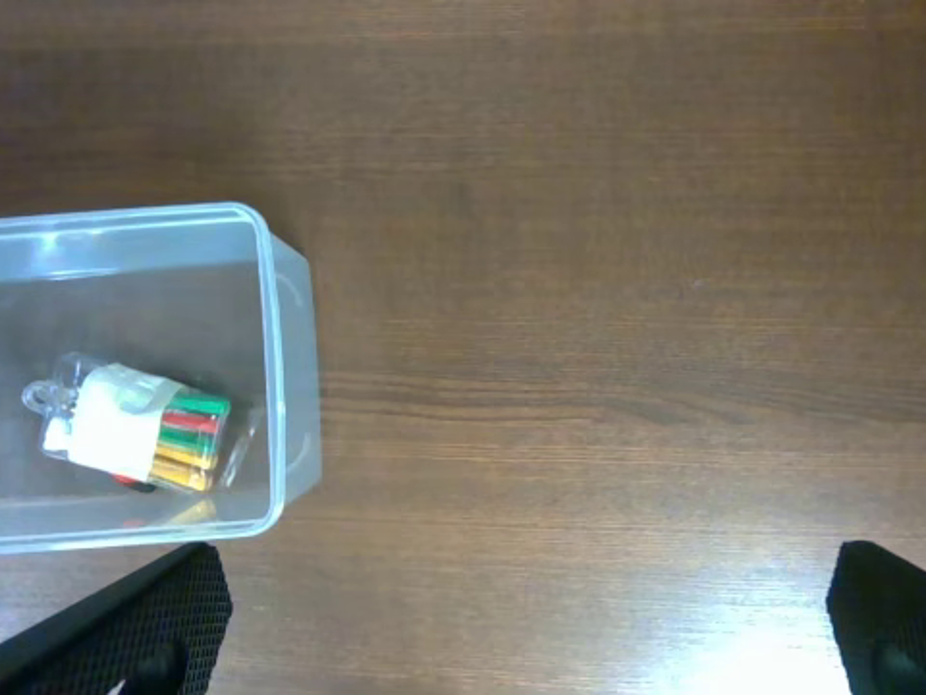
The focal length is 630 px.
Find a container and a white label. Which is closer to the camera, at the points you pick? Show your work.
Container: at (163, 290), depth ≈ 45.1 cm
White label: at (124, 394), depth ≈ 40.1 cm
Comparison: 40.1 < 45.1
Closer: white label
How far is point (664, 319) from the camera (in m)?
0.436
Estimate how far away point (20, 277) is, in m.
0.454
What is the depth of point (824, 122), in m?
0.439
